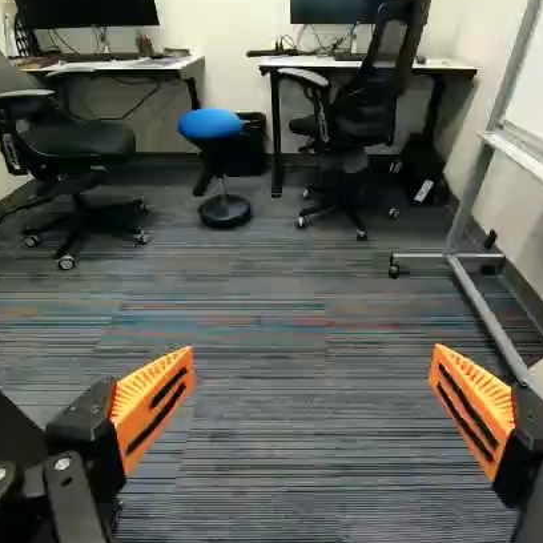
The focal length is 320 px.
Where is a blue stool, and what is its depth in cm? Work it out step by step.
Pixel: (210, 124)
Edge pixels: (208, 108), (221, 228)
Size in the image = √((221 − 208)² + (228 − 108)²) = 121 px
Actual size ≈ 62.6 cm
Distance from the camera = focal length × actual size ÷ size in the image = 320 × 62.6 ÷ 121 = 165.6 cm
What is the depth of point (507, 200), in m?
1.53
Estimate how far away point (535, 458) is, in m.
0.11
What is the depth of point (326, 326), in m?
1.32
